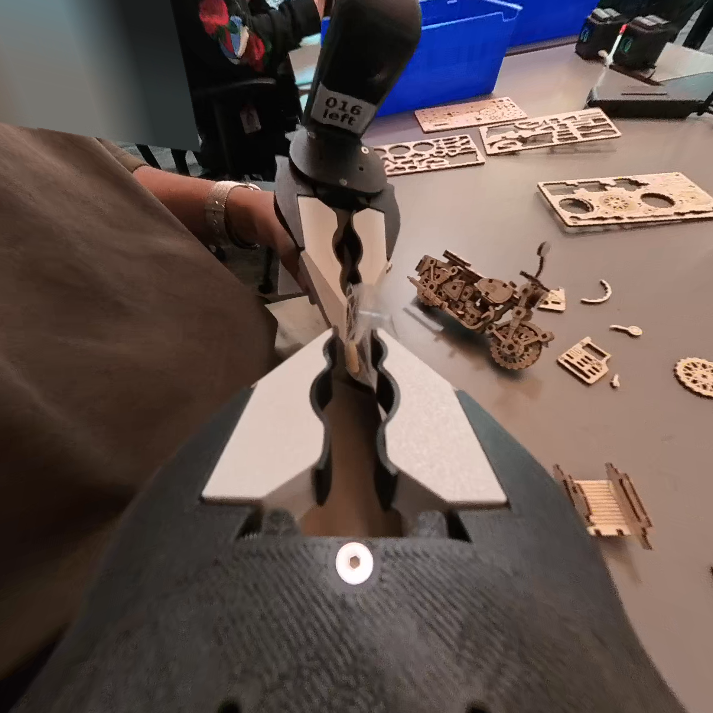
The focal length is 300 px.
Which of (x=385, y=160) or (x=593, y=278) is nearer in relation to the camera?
(x=593, y=278)

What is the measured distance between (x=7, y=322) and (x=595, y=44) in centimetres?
96.7

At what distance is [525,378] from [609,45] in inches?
31.44

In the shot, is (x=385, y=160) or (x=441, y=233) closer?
(x=441, y=233)

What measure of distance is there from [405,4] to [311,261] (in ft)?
0.427

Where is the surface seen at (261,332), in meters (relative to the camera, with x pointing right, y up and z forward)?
(-0.090, 0.023, 0.284)

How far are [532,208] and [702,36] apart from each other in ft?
8.223

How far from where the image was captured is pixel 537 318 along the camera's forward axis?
262 millimetres

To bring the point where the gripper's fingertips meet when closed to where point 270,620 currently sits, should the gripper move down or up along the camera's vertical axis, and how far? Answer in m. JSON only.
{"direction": "down", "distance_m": 0.053}

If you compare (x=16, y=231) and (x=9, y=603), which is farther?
(x=16, y=231)

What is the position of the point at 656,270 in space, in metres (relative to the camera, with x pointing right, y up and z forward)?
(0.279, 0.080, 0.278)

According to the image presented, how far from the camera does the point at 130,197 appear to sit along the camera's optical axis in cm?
23.6

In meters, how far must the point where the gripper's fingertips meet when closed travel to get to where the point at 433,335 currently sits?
0.129

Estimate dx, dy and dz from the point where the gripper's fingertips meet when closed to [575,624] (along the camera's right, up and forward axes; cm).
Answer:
(3.2, -5.3, -10.9)

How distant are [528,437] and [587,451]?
3.5cm

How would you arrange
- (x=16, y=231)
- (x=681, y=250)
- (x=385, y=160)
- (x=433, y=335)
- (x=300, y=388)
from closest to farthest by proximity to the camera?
(x=300, y=388)
(x=16, y=231)
(x=433, y=335)
(x=681, y=250)
(x=385, y=160)

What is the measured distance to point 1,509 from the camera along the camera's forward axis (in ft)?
0.407

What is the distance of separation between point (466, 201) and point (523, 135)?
6.97 inches

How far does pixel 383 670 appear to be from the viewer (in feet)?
0.129

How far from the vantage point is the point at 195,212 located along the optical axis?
305mm

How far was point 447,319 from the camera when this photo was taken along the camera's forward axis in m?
0.270

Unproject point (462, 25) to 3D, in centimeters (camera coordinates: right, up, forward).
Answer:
(16.2, 50.6, 45.8)

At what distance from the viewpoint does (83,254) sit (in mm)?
182

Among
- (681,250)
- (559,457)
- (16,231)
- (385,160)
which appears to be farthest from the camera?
(385,160)

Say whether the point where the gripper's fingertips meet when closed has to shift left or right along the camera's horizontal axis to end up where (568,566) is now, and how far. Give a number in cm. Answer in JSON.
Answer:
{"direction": "right", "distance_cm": 3.8}

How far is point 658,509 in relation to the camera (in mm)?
176

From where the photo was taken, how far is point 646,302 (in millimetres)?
260
